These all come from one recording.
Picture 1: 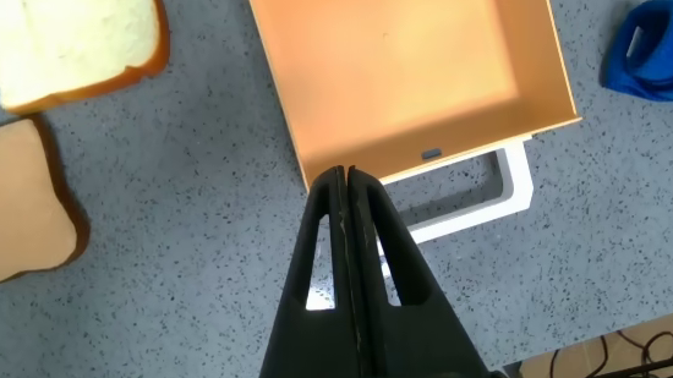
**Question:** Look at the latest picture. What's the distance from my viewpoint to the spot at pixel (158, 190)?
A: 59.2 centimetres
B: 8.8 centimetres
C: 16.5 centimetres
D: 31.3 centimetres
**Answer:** D

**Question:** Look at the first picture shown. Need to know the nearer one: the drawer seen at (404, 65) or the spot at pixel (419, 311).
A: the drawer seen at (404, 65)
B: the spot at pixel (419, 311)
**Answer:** B

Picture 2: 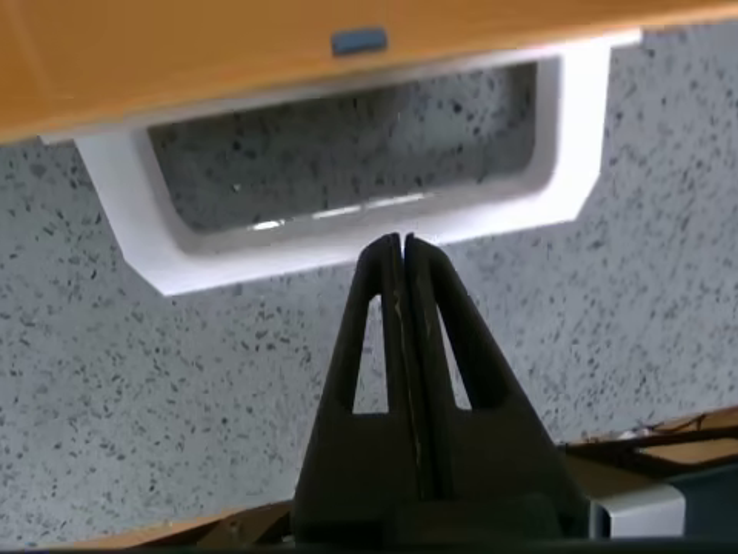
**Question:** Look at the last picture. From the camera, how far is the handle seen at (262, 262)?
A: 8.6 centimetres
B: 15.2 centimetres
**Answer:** B

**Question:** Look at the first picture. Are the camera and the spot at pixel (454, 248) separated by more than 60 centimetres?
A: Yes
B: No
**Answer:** B

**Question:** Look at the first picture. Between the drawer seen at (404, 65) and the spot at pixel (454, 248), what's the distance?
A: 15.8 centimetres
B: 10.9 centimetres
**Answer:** A

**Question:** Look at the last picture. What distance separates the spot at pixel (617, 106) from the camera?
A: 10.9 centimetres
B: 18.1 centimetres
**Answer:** B

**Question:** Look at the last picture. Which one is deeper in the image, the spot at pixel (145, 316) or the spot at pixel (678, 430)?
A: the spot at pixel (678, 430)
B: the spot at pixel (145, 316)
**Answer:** A

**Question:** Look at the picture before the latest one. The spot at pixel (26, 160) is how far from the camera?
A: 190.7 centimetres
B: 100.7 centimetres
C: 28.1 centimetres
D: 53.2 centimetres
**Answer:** C

